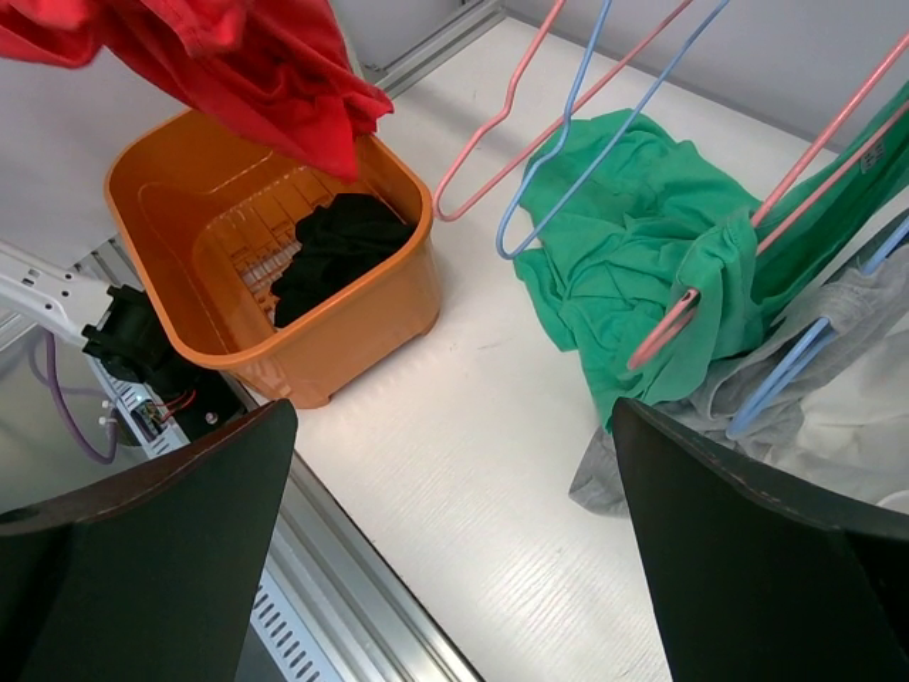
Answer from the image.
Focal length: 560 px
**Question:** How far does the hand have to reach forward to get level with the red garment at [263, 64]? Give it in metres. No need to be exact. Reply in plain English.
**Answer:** The gripper's remaining advance to be level with the red garment at [263, 64] is 0.38 m.

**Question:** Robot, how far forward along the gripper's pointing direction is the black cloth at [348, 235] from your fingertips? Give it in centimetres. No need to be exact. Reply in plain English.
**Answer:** Projected onto the approach axis, the distance from the fingertips to the black cloth at [348, 235] comes to 36 cm.

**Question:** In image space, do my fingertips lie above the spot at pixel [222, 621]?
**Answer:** Yes.

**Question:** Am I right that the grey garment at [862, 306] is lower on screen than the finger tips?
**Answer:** No.

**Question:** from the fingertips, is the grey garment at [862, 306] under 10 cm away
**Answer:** No.

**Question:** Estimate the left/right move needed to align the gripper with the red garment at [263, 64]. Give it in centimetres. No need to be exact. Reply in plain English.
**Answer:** In the left-right direction, the red garment at [263, 64] is displaced from the claw by 15 cm left.

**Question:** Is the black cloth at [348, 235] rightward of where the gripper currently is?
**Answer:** No.

